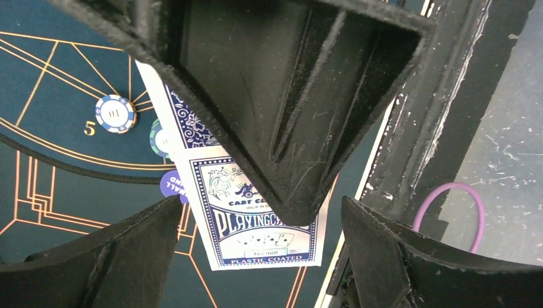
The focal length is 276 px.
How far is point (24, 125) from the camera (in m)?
0.308
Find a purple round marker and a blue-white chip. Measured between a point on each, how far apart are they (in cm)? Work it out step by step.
Purple round marker: at (172, 184), depth ≈ 33.0 cm
Blue-white chip: at (115, 113), depth ≈ 29.4 cm
Difference across the image ≈ 9.2 cm
Depth difference = 33.0 − 29.4 = 3.6 cm
Distance = √(difference across the image² + depth difference²) = √(9.2² + 3.6²) = 9.9 cm
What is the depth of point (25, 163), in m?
0.322
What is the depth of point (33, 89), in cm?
30.0
